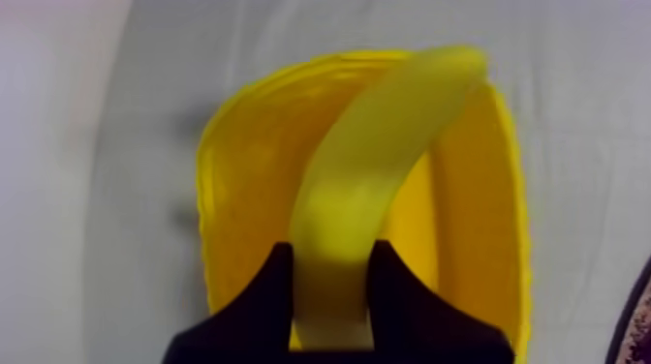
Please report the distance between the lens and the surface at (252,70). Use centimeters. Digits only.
37.1
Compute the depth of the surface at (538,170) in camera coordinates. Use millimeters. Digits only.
298
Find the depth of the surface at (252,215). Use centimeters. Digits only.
26.9
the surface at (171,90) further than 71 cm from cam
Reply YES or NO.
NO
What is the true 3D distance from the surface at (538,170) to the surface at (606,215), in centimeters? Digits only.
8.5
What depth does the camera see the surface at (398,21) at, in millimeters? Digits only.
345
